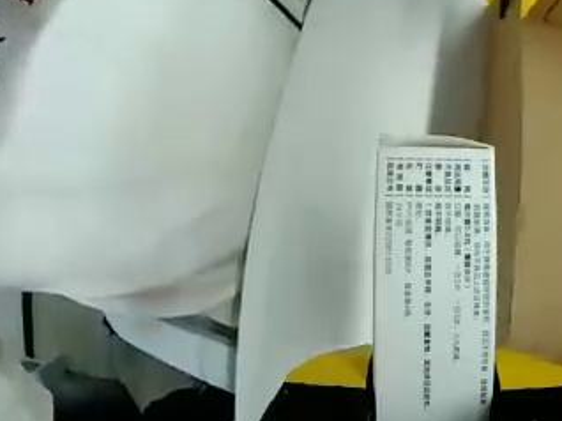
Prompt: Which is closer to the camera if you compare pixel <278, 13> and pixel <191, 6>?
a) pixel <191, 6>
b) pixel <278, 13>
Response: a)

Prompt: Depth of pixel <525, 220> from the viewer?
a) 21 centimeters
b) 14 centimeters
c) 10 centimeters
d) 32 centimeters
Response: a)

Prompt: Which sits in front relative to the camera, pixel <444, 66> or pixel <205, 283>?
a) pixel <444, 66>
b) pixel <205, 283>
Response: a)

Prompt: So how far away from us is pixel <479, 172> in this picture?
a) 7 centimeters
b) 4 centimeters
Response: a)

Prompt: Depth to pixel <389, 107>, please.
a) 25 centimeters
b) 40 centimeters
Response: a)

